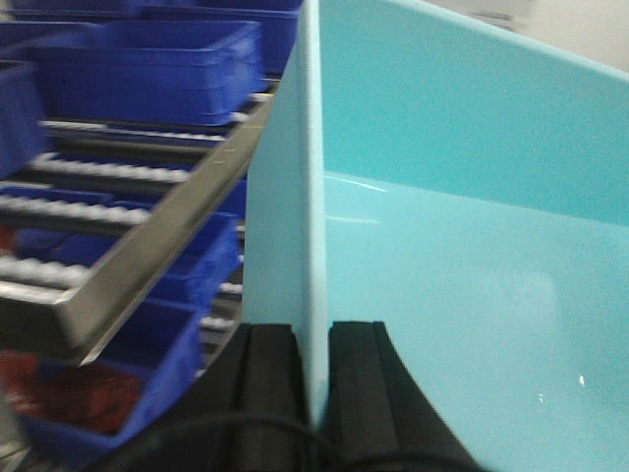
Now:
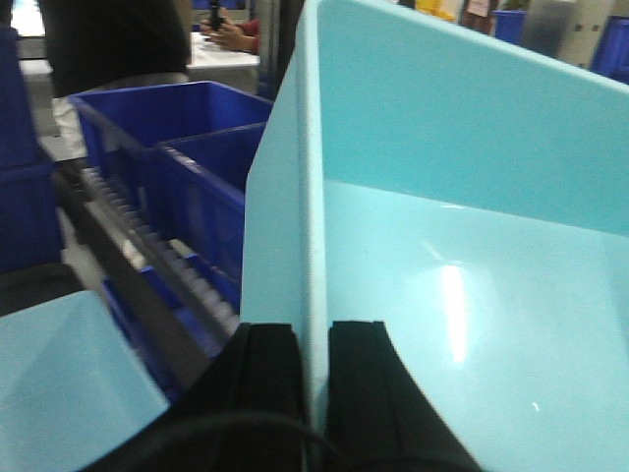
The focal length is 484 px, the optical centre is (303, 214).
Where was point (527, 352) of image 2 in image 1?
[525, 348]
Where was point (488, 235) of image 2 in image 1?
[487, 231]
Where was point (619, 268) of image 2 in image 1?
[618, 265]
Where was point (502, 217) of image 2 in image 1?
[501, 213]
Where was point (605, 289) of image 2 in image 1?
[604, 285]
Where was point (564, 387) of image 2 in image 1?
[562, 384]
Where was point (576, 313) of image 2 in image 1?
[574, 309]
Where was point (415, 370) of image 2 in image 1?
[412, 366]
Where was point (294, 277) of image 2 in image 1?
[290, 274]
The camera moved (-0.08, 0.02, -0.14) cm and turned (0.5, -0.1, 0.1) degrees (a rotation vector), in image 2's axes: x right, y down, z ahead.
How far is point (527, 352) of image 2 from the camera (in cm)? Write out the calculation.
Match in image 1: (525, 348)
Lens distortion: small
Without the rotation = (525, 348) rotated by (-0.5, 0.1, -0.1) degrees = (527, 352)
Disparity in x = 527 − 527 = 0 px, too small to triangulate
Depth ≈ 24.5 cm
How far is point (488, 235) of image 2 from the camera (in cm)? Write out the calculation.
Match in image 1: (487, 231)
Lens distortion: small
Without the rotation = (487, 231) rotated by (-0.5, 0.1, -0.1) degrees = (488, 235)
Disparity in x = 488 − 488 = 0 px, too small to triangulate
Depth ≈ 27.0 cm
